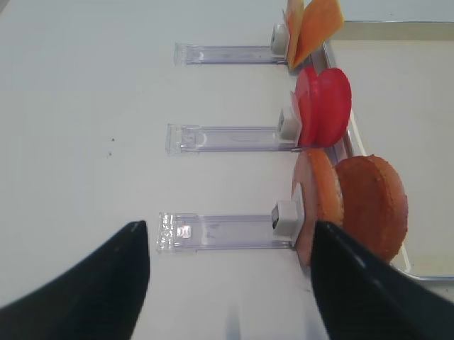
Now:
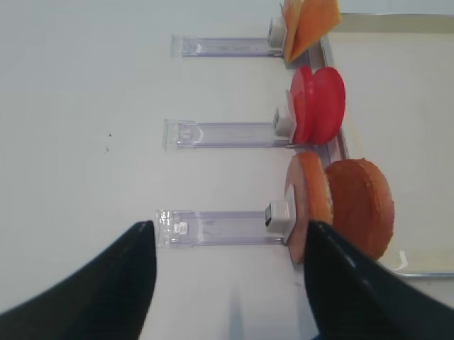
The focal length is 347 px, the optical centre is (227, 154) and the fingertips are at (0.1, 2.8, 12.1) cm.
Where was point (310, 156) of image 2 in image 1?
[317, 151]
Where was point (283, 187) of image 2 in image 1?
[289, 189]
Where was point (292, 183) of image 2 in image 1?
[299, 182]
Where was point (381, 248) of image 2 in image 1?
[395, 245]
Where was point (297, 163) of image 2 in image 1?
[304, 159]
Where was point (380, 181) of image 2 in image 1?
[391, 175]
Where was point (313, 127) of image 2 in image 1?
[319, 129]
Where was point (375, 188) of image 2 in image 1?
[387, 182]
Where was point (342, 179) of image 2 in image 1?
[352, 176]
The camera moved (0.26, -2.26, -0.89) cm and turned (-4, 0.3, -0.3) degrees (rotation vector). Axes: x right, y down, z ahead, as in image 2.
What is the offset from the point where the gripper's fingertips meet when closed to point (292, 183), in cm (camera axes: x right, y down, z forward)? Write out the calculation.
Match in image 1: (299, 182)
Lens distortion: small
With the camera's turn undone = (299, 182) rotated by (4, -0.3, 0.3) degrees = (297, 158)
Disparity in y = 158 − 183 = -25 px
Pixels from centre = 158 − 154 = 4 px
Depth = (focal length × move down − pixels from centre × move ahead) ÷ disparity = (347 × (-2.26) − 4 × (-0.89)) ÷ (-25) = (-784.22 − (-3.56)) ÷ (-25) = -780.66 ÷ (-25) = 31.2 cm
Right of the camera = (x − centre x) × depth ÷ focal length = (292 − 227) × 31.2 ÷ 347 = 5.8 cm
Down from the camera = (y − centre y) × depth ÷ focal length = (183 − 154) × 31.2 ÷ 347 = 2.6 cm
Offset = (right, down, depth) − fingertips = (5.8, 2.6, 31.2) − (0.1, 2.8, 12.1) = (5.7, -0.2, 19.1) cm
Between the fingers? no
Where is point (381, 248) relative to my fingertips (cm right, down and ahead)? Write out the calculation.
Match in image 1: (395, 245)
Lens distortion: small
With the camera's turn undone = (395, 245) rotated by (4, -0.3, 0.3) degrees = (390, 220)
Disparity in y = 220 − 248 = -28 px
Pixels from centre = 220 − 154 = 66 px
Depth = (focal length × move down − pixels from centre × move ahead) ÷ disparity = (347 × (-2.26) − 66 × (-0.89)) ÷ (-28) = (-784.22 − (-58.74)) ÷ (-28) = -725.48 ÷ (-28) = 25.9 cm
Right of the camera ≈ 11.3 cm
Down from the camera ≈ 7.0 cm
Offset = (right, down, depth) − fingertips = (11.3, 7.0, 25.9) − (0.1, 2.8, 12.1) = (11.2, 4.2, 13.8) cm
Between the fingers? no
